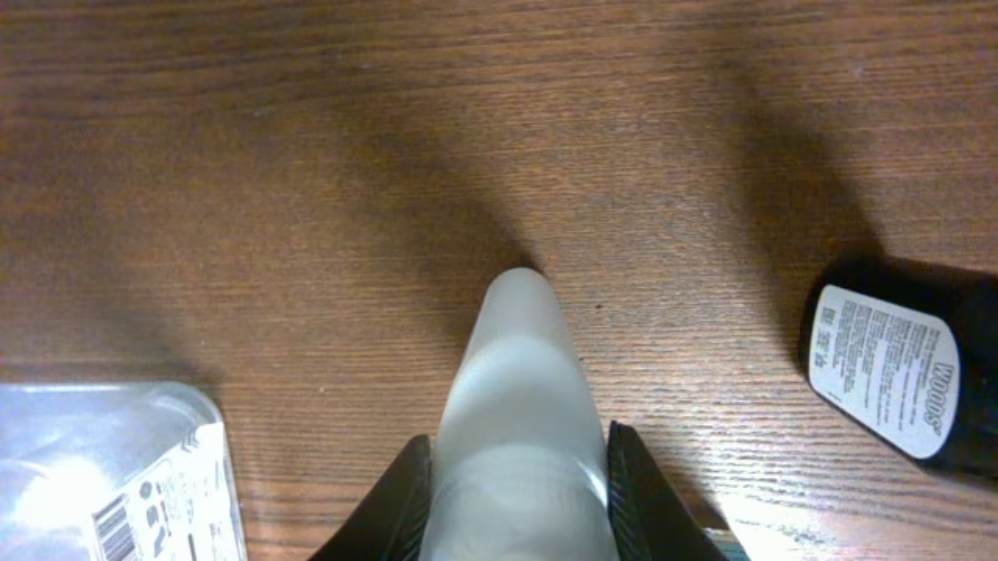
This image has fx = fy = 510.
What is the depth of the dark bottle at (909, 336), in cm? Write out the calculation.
Physical span ~ 4.8 cm
Edges: (892, 444), (921, 265)
Apparent span = sqrt((921 - 892)**2 + (444 - 265)**2) = 181 px
Depth = focal length * physical span / apparent span = 510 * 4.8 / 181 = 13.5 cm
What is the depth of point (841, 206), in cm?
16.7
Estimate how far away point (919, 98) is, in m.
0.161
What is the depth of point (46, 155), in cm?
17.9
